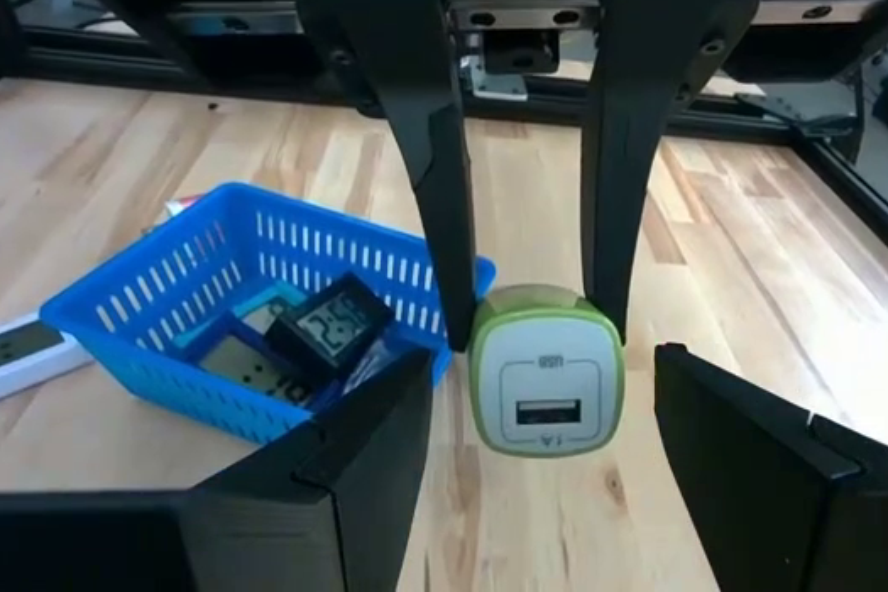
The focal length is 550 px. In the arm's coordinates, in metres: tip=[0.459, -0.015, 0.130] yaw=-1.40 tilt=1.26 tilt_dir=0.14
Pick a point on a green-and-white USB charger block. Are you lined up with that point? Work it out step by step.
Green-and-white USB charger block: pixel (545, 354)
Spot straight below the gripper: (556, 376)
Offset right in the image ~ -0.003 m
Offset up in the image ~ -0.001 m
Image right, in the arm's axes = (cos(yaw), sin(yaw)) = (cos(-1.40), sin(-1.40)) = (0.170, -0.985)
Image up, in the arm's axes = (-sin(yaw), cos(yaw)) = (0.985, 0.170)
Move = offset right * image right + offset up * image up = -0.003 * (0.170, -0.985) + (-0.001) * (0.985, 0.170) = (-0.001, 0.003) m
Goal = tip + move = (0.459, -0.015) + (-0.001, 0.003) = (0.458, -0.012) m
Distance to move = sqrt((-0.001)**2 + 0.003**2) = 0.003 m
Lined up (within 0.02 m)? 0.003 < 0.02, so yes
